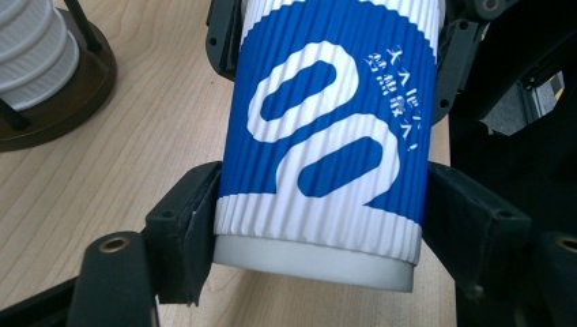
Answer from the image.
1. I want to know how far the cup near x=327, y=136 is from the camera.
66 mm.
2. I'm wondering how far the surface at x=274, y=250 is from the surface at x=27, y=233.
149 mm.
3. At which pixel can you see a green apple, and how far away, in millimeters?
I can't spot any green apple.
